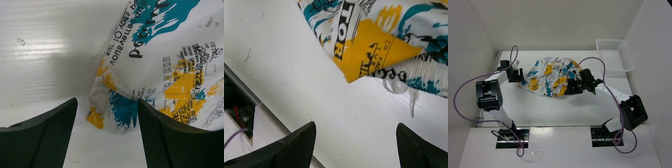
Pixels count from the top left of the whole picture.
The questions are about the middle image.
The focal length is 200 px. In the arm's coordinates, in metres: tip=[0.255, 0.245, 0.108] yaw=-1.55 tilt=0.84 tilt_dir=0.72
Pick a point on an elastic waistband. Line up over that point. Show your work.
Elastic waistband: pixel (440, 76)
Spot straight below the gripper: (408, 100)
Error right in the picture ~ 0.049 m
Error up in the picture ~ 0.037 m
Picture right, in the arm's axes = (cos(yaw), sin(yaw)) = (cos(-1.55), sin(-1.55)) = (0.021, -1.000)
Picture up, in the arm's axes = (-sin(yaw), cos(yaw)) = (1.000, 0.021)
Move = error right * picture right + error up * picture up = 0.049 * (0.021, -1.000) + 0.037 * (1.000, 0.021) = (0.038, -0.048) m
Target = tip + move = (0.255, 0.245) + (0.038, -0.048) = (0.293, 0.197) m
Length of the move = sqrt(0.038**2 + (-0.048)**2) = 0.061 m
Lined up to begin with (within 0.02 m)? 0.061 >= 0.02, so no
